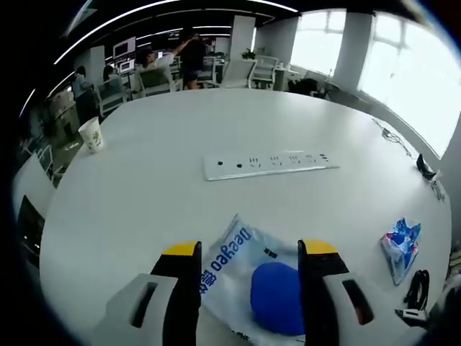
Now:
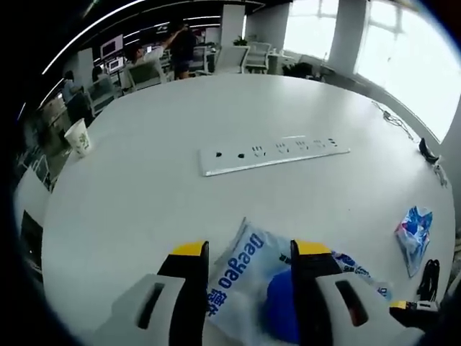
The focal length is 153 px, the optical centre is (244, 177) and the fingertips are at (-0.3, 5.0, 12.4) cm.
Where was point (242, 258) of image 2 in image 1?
[232, 246]
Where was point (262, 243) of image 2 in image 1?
[250, 236]
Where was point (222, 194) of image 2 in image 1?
[221, 196]
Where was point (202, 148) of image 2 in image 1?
[205, 155]
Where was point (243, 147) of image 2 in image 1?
[241, 158]
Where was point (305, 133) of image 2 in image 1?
[305, 148]
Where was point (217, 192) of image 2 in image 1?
[217, 194]
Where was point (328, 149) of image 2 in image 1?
[318, 164]
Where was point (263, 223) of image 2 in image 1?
[253, 221]
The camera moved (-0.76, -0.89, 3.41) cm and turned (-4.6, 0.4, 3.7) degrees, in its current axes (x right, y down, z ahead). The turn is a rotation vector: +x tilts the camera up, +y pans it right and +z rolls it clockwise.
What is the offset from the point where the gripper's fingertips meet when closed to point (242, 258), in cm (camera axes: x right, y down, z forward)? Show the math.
Match in image 1: (232, 246)
Lens distortion: small
Without the rotation = (232, 246) rotated by (4.6, -0.4, -3.7) degrees = (235, 232)
Shift in y = 232 - 258 = -26 px
Pixels from centre = 232 - 177 = 55 px
Depth = (focal length * move down - pixels from centre * move ahead) / shift = (153 * (-0.89) - 55 * 3.41) / (-26) = (-136.17 - 187.55) / (-26) = -323.72 / (-26) = 12.5 cm
Right of the camera ~ -0.2 cm
Down from the camera ~ 7.3 cm
Offset = (right, down, depth) - fingertips = (-0.2, 7.3, 12.5) - (-0.3, 5.0, 12.4) = (0.1, 2.3, 0.1) cm
Would closing now pinch that exact spot? no
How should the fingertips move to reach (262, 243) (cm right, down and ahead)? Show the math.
Match in image 1: (250, 236)
Lens distortion: small
Without the rotation = (250, 236) rotated by (4.6, -0.4, -3.7) degrees = (252, 222)
Shift in y = 222 - 243 = -21 px
Pixels from centre = 222 - 177 = 45 px
Depth = (focal length * move down - pixels from centre * move ahead) / shift = (153 * (-0.89) - 45 * 3.41) / (-21) = (-136.17 - 153.45) / (-21) = -289.62 / (-21) = 13.8 cm
Right of the camera ~ 1.7 cm
Down from the camera ~ 6.4 cm
Offset = (right, down, depth) - fingertips = (1.7, 6.4, 13.8) - (-0.3, 5.0, 12.4) = (2.0, 1.4, 1.4) cm
Would closing now pinch that exact spot? maybe
